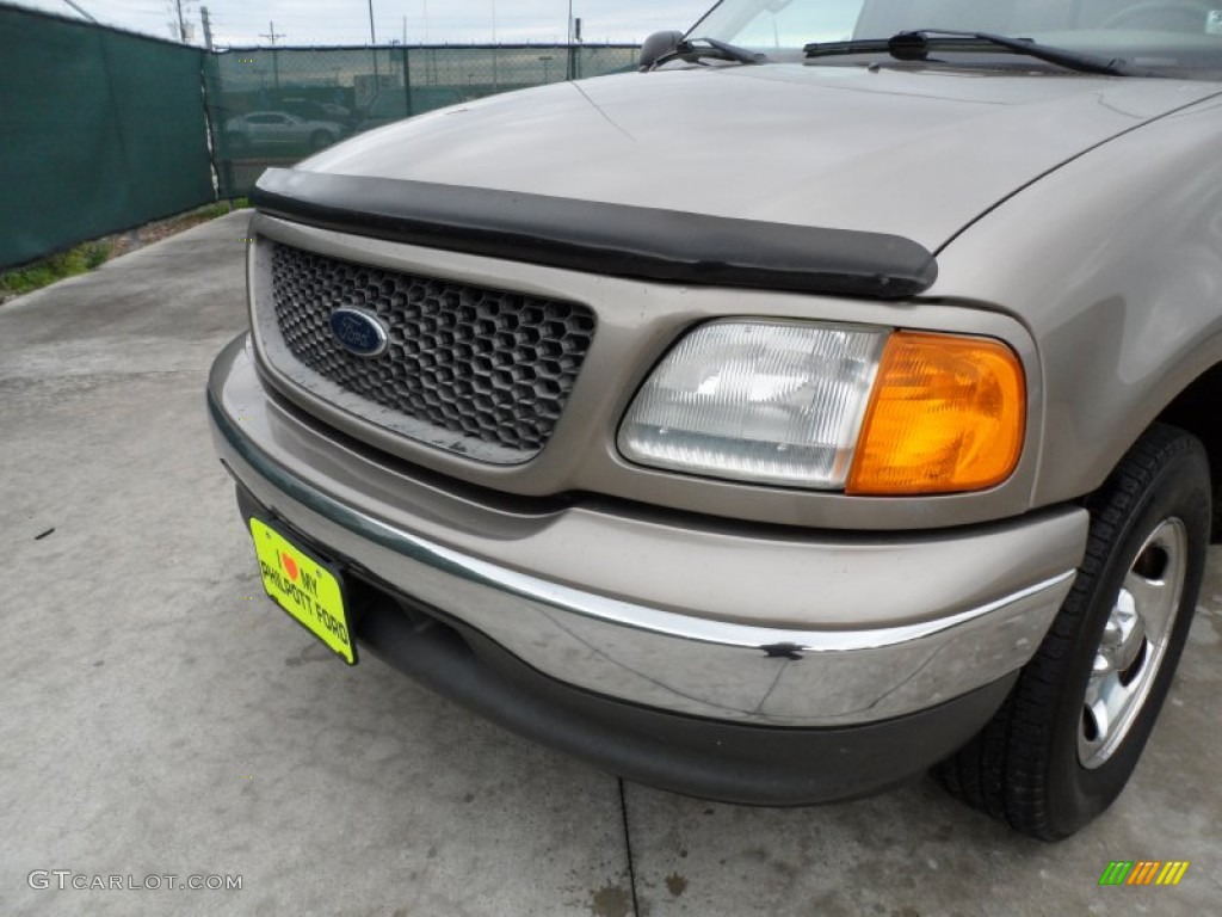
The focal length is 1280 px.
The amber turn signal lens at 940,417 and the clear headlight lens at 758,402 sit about 0.20 meters from each other.
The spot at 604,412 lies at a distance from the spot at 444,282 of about 0.30 meters.
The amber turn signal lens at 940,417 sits 1.42 meters from the camera.
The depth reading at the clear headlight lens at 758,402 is 1.46 meters.
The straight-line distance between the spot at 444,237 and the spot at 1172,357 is 0.90 meters.
